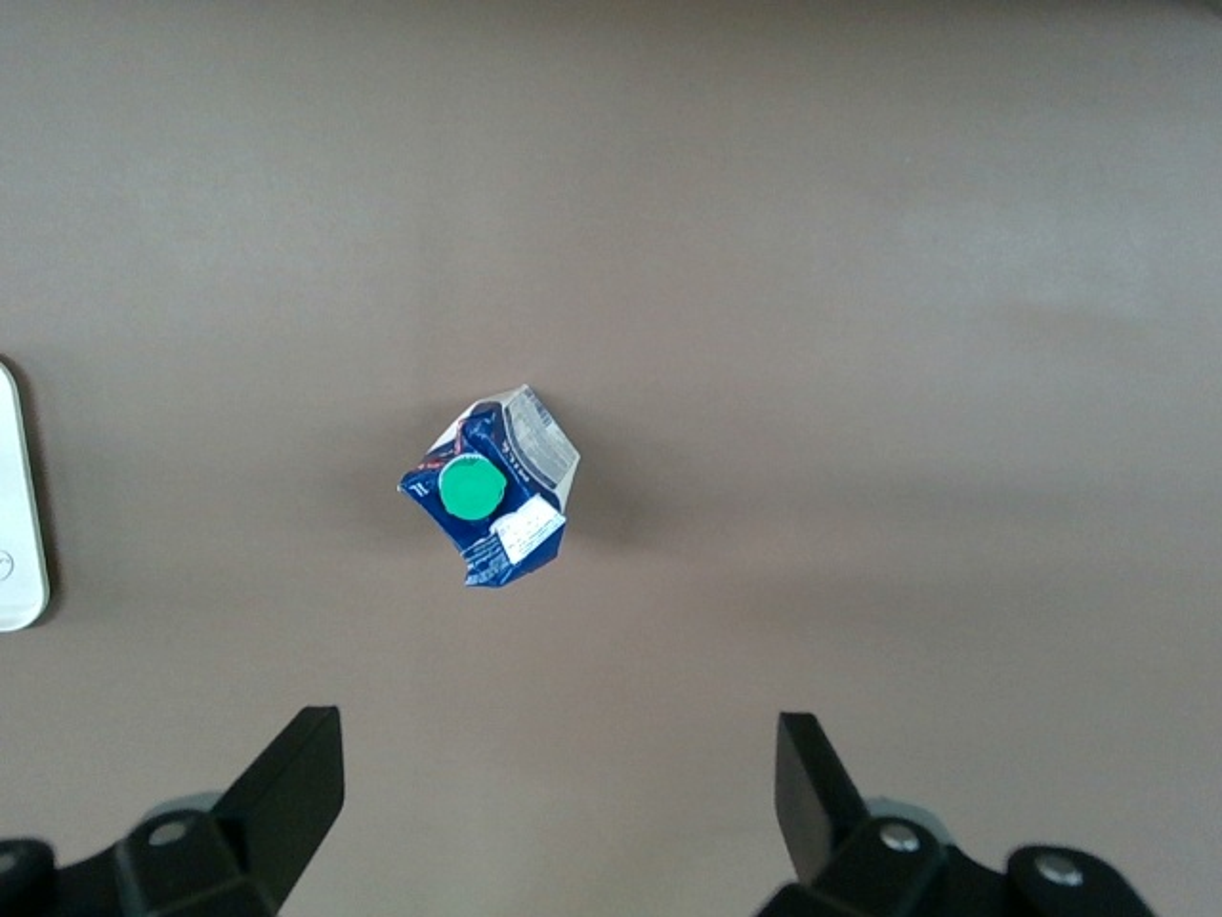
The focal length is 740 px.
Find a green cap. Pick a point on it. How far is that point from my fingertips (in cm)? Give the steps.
Where the fingertips would meet: pixel (567, 730), depth ≈ 16.4 cm
Green cap: pixel (472, 482), depth ≈ 37.4 cm
Ahead = object depth − fingertip depth = 37.4 − 16.4 = 21.0 cm
Right of the fingertips ≈ -6.1 cm
Down from the fingertips ≈ -4.9 cm
Distance = √(ahead² + right² + down²) = √(21.0² + (-6.1)² + (-4.9)²) = 22.4 cm
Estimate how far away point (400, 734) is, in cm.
60.9
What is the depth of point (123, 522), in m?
0.57
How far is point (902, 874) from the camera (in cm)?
9.7
